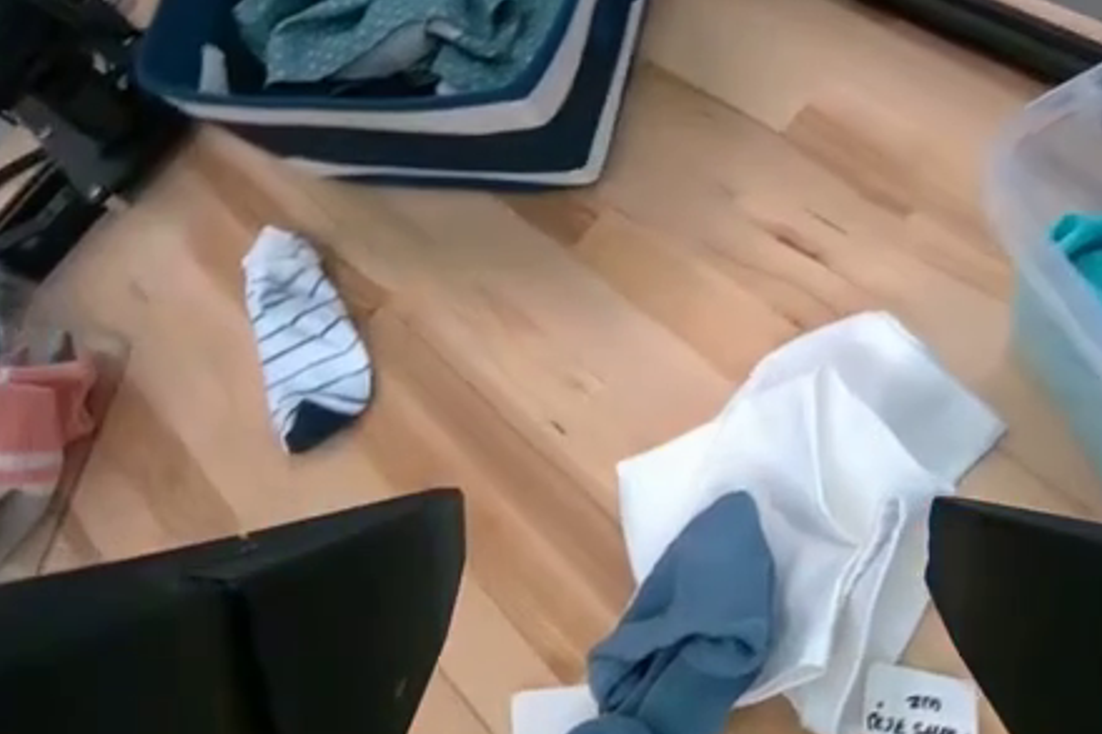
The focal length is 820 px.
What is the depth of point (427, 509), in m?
0.10
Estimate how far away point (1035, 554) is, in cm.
9.3
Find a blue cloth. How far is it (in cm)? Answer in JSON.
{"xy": [700, 637], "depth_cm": 32.3}
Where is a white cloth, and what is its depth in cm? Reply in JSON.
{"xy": [850, 434], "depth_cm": 35.3}
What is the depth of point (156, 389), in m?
0.57
